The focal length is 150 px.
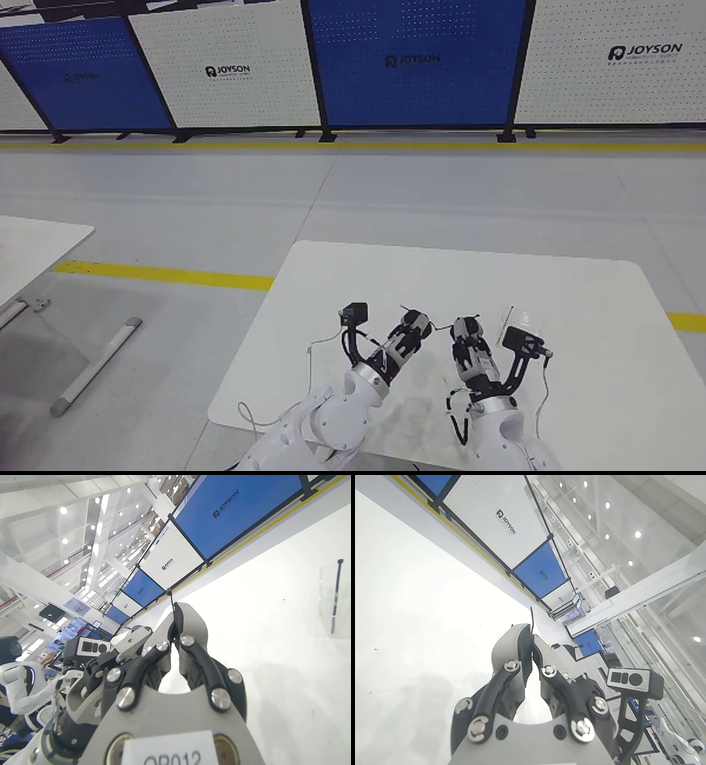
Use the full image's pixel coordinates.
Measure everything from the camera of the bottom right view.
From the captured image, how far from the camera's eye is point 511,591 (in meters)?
2.320

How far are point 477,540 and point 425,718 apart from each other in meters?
2.355

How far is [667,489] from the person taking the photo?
110.25 inches

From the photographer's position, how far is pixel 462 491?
165.6 centimetres

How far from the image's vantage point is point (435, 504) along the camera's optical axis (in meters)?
1.702

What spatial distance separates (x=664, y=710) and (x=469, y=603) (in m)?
6.113

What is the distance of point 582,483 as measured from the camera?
186.27 inches

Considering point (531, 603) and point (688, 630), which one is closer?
point (531, 603)

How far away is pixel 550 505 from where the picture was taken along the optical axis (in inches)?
227.74

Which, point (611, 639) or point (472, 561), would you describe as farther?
point (611, 639)

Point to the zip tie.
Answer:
(533, 619)

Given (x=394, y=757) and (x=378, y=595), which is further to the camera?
(x=378, y=595)

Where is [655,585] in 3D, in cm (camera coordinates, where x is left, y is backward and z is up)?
(-263.0, -292.5, 73.2)

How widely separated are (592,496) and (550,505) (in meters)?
1.666

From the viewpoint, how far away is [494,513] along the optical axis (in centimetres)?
186.1

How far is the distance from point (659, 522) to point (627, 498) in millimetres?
1093

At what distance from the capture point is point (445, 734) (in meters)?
0.163

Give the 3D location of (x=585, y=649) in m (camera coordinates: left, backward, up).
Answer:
(-1.520, -3.663, -0.816)
